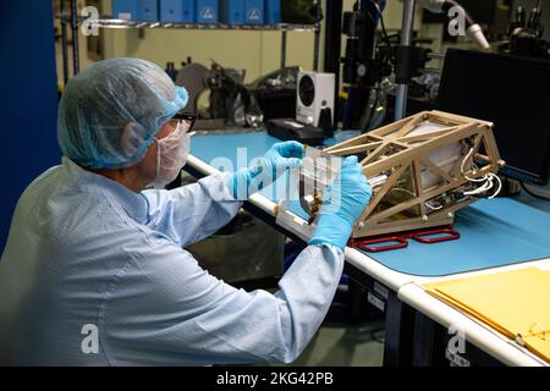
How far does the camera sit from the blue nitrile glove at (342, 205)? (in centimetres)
It's 183.3 centimetres away.
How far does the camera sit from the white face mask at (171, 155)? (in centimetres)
It's 180.3 centimetres away.
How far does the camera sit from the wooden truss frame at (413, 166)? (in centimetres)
It's 196.4 centimetres away.
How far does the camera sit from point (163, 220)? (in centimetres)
It's 207.9 centimetres away.
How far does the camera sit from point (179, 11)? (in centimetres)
It's 293.9 centimetres away.
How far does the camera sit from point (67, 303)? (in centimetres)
It's 162.8 centimetres away.
